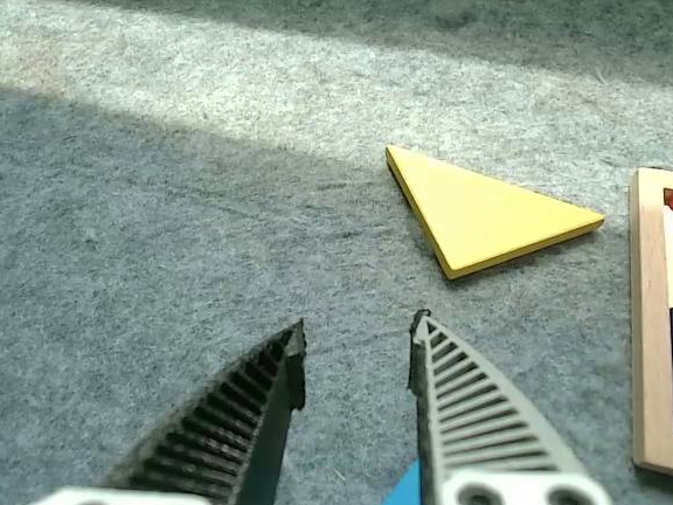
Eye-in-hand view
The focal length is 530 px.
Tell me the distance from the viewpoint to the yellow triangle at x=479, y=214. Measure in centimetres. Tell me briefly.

That's 21.4 centimeters.

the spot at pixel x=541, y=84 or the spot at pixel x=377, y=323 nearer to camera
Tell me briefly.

Looks like the spot at pixel x=377, y=323.

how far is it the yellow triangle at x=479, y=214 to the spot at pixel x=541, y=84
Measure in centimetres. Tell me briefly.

Looks like 9.2 centimeters.

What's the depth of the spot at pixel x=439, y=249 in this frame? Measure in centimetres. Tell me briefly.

Close to 20.8 centimeters.

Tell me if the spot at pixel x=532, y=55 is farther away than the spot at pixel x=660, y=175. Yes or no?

Yes

